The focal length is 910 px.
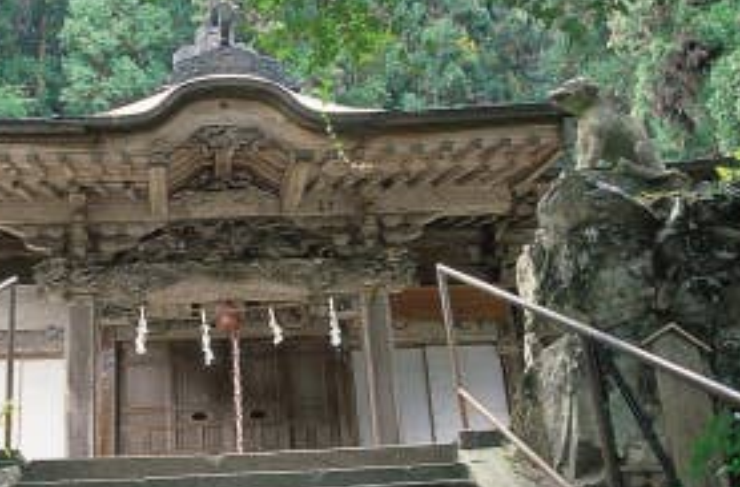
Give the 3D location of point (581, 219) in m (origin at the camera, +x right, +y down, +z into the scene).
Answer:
(1.13, -0.13, 5.13)

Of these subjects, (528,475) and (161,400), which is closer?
(528,475)

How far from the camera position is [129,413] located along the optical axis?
9436mm

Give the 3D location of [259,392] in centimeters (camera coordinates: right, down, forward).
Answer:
(-122, 162, 982)

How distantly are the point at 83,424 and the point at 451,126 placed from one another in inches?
162

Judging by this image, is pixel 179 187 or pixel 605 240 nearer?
pixel 605 240

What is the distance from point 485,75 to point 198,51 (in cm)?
771

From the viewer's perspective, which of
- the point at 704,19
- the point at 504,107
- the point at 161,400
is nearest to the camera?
the point at 504,107

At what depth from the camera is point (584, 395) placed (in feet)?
14.7

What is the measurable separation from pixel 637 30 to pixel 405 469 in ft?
33.1

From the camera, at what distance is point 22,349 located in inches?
382

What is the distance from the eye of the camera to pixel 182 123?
23.6 feet

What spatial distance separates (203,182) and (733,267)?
4879mm

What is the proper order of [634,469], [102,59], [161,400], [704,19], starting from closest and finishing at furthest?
[634,469], [161,400], [704,19], [102,59]

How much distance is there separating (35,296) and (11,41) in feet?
32.5

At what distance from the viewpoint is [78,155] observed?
7.25m

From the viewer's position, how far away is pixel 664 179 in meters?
5.57

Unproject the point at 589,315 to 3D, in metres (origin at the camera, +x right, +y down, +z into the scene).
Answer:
(1.12, 0.38, 4.92)

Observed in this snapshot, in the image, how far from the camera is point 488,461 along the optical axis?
501cm

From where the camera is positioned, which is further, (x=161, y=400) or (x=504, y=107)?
(x=161, y=400)

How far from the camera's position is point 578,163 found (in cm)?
597

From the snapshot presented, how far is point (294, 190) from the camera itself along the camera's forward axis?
26.8 ft

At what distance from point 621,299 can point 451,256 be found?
468 cm
